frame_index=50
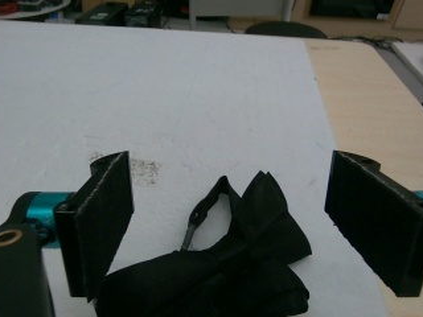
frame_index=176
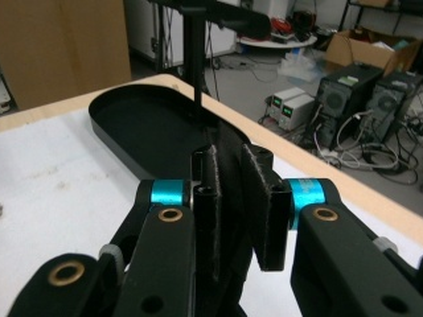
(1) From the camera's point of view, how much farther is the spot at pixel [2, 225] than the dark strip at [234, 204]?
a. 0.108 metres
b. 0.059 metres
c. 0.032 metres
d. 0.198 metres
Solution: d
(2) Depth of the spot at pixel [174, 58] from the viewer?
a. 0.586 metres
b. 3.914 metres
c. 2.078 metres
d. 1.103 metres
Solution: c
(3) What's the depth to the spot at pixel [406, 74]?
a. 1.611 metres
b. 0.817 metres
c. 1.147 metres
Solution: a
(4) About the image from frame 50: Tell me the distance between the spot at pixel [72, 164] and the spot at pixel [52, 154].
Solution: 0.020 metres
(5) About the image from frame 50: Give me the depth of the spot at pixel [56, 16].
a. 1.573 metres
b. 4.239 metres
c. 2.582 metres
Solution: c
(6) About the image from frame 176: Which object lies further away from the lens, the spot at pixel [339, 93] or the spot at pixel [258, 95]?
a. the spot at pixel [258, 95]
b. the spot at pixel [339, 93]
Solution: a
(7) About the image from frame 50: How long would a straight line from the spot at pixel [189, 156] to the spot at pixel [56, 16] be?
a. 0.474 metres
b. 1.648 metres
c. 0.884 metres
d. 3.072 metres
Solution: d
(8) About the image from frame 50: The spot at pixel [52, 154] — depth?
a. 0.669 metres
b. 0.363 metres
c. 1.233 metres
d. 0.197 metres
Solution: d
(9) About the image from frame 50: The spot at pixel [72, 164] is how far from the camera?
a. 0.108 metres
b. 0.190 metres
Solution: b
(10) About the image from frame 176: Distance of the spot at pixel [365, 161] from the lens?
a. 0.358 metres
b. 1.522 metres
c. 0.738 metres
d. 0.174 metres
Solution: b
